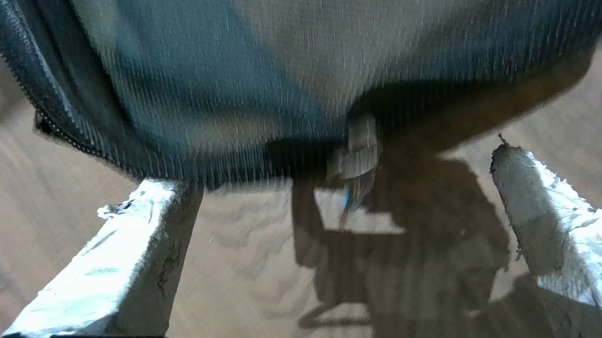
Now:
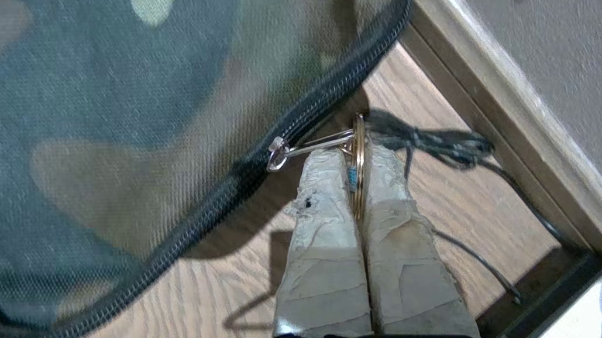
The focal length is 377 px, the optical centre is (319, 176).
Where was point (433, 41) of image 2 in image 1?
out of view
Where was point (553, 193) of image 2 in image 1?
out of view
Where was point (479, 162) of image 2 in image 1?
out of view
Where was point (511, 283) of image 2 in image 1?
out of view
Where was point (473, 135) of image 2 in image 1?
out of view
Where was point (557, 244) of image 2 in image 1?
out of view
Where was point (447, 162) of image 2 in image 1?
out of view
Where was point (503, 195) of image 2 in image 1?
out of view
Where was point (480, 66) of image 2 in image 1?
out of view
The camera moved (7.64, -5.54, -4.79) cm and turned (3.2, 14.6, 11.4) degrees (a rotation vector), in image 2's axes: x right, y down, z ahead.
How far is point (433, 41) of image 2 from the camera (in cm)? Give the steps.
Match in image 1: out of view, so can't triangulate
Estimated depth: about 27.0 cm
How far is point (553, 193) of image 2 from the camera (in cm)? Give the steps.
Match in image 1: out of view, so can't triangulate
Estimated depth: about 28.5 cm
